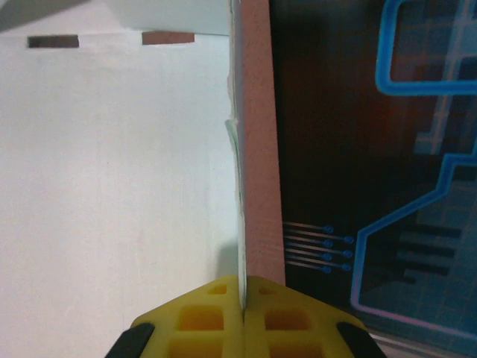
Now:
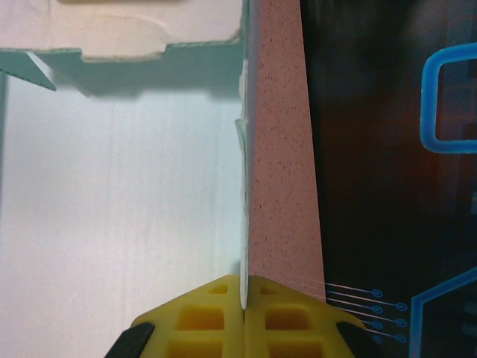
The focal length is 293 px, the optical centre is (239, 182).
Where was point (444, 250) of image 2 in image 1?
[388, 188]
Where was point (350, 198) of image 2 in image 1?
[308, 140]
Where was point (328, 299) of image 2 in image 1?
[284, 237]
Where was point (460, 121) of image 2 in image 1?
[413, 63]
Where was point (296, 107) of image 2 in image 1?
[257, 42]
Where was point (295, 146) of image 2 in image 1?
[256, 84]
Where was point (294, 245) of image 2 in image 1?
[254, 183]
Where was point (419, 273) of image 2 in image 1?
[365, 209]
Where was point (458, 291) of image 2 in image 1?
[397, 224]
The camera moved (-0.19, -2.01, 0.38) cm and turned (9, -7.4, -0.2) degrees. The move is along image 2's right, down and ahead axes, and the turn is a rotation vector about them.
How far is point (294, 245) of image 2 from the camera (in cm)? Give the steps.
In image 1: (254, 183)
Lens distortion: small
Corrected for the turn = (254, 183) rotated by (-9, 7.4, 0.2) degrees = (293, 230)
Parallax in y = 230 - 245 = -15 px
Pixels from centre = 230 - 182 = 48 px
Depth = (focal length × move down - pixels from centre × move ahead) / parallax = (293 × (-2.01) - 48 × 0.38) / (-15) = (-588.93 - 18.24) / (-15) = -607.17 / (-15) = 40.5 cm
